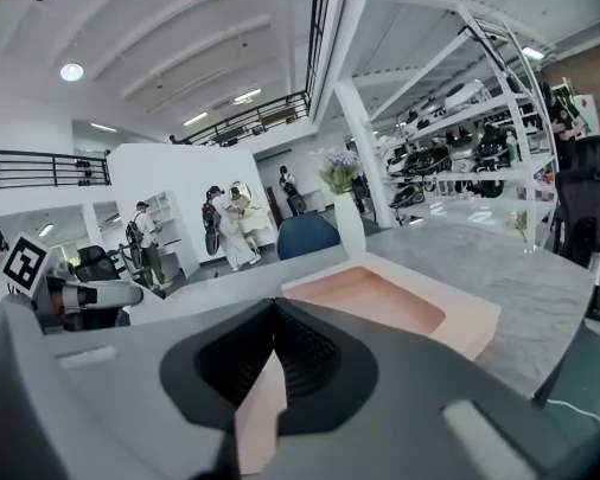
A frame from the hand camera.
In the comparison between the pink folder at pixel [395, 308] and point [426, 234], the closer to the camera is the pink folder at pixel [395, 308].
From the camera's viewpoint, the closer of point [152, 153] and point [403, 91] is point [403, 91].
From the viewpoint of this photo, point [370, 257] is forty-three centimetres away.
